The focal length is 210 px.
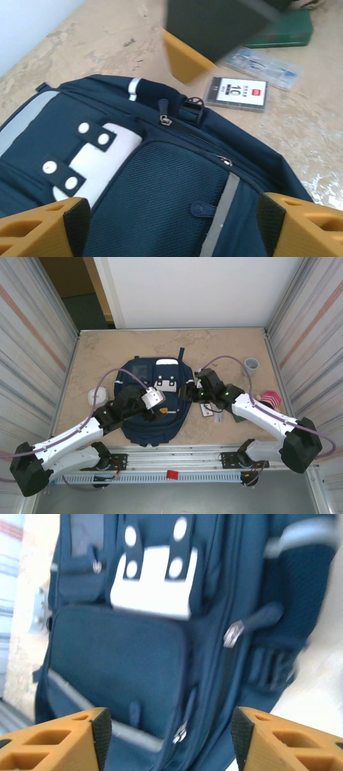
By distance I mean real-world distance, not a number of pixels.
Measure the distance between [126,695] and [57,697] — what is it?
0.492 ft

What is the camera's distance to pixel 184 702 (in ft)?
0.57

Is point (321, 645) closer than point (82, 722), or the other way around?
point (82, 722)

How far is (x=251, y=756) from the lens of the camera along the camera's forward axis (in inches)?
2.92

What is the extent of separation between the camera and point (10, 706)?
532mm

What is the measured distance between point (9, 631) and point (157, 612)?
60.2cm

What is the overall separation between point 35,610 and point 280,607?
412 mm

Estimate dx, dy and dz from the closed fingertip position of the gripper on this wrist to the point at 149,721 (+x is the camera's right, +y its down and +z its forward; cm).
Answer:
(-1.9, 3.8, 9.3)

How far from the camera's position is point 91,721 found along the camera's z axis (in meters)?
0.08

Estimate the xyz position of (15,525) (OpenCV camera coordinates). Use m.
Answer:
(-0.422, -0.315, 0.574)

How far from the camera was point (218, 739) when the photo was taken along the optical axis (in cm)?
17.6

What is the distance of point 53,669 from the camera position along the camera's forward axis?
1.008ft

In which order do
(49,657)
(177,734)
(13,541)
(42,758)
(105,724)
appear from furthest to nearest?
(13,541) → (49,657) → (177,734) → (105,724) → (42,758)

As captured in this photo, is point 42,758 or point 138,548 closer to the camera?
point 42,758

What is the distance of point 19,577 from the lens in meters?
0.54

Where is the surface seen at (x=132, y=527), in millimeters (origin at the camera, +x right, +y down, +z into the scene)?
(-38, -116, 214)

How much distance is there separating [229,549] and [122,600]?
0.383 feet

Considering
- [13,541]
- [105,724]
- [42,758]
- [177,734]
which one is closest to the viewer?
[42,758]

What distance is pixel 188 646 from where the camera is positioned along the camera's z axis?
0.17 metres

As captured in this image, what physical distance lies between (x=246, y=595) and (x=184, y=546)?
0.07m

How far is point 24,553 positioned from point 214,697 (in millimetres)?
611

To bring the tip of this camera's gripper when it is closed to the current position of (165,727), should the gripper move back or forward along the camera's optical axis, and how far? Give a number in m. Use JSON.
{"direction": "forward", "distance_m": 0.082}

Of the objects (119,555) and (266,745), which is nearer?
(266,745)

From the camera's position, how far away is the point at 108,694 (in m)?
0.23

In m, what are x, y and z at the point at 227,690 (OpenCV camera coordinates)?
(0.046, 0.041, 0.173)

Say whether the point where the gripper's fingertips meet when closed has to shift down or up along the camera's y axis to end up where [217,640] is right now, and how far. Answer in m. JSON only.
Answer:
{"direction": "up", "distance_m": 0.034}

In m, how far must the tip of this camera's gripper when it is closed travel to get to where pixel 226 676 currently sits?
0.09
